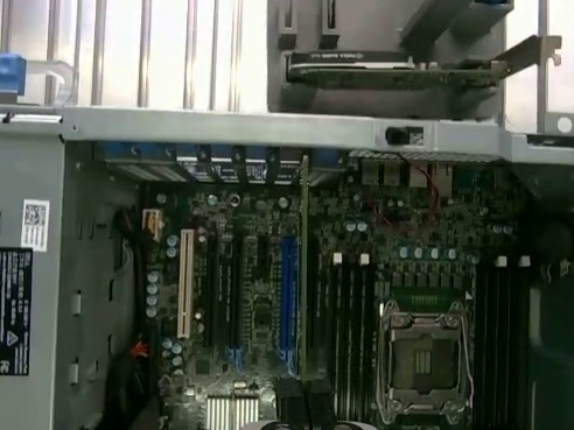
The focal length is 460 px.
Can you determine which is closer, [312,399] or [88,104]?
[312,399]

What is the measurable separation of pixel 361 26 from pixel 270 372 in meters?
0.306

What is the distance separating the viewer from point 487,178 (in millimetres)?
391

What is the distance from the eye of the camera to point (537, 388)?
0.376 metres

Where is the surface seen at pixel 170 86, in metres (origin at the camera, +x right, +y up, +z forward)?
(-0.101, 0.111, 0.397)

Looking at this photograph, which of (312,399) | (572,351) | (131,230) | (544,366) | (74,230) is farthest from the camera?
(544,366)

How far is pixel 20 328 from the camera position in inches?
8.85

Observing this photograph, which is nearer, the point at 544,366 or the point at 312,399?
the point at 312,399

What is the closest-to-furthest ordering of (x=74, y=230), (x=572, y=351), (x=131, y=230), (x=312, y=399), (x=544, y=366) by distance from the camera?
(x=312, y=399) < (x=74, y=230) < (x=131, y=230) < (x=572, y=351) < (x=544, y=366)

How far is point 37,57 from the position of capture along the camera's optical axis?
0.391 metres

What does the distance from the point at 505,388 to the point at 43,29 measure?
500 millimetres

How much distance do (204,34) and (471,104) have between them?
0.803ft

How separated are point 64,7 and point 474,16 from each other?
35.1cm

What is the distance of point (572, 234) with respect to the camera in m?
0.339

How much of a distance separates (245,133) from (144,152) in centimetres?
7.1

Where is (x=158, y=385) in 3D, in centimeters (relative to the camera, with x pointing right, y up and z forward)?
(-10.2, -13.5, 36.0)

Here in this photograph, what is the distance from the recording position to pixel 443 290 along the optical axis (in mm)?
387

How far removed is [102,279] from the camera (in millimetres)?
293

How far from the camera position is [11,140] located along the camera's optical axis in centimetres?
22.7

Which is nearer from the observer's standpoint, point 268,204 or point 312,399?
point 312,399

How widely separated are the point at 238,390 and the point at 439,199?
0.231 meters

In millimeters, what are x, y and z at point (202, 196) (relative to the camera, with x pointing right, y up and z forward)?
(-70, 15, 378)

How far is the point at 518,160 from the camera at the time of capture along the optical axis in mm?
256
